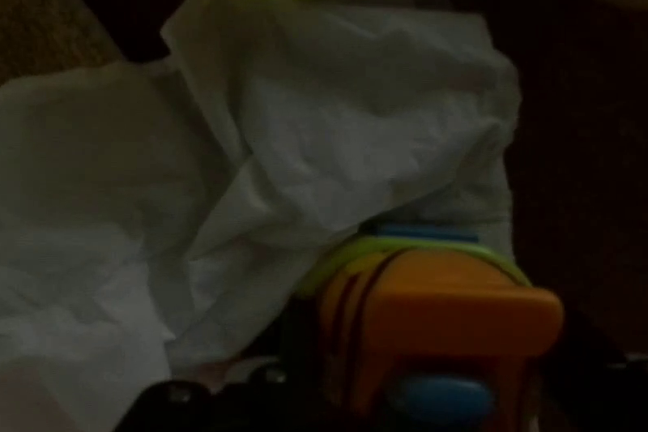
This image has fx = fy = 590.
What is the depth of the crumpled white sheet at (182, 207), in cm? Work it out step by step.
True size ≈ 7.8 cm
Edge pixels: (112, 64), (249, 342)
Apparent size = √((249 - 112)² + (342 - 64)²) = 310 px
Distance from the camera = focal length × true size / apparent size = 590 × 7.8 / 310 = 14.8 cm
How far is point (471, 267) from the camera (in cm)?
14.2
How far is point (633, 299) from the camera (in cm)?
20.2
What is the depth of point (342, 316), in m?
0.140
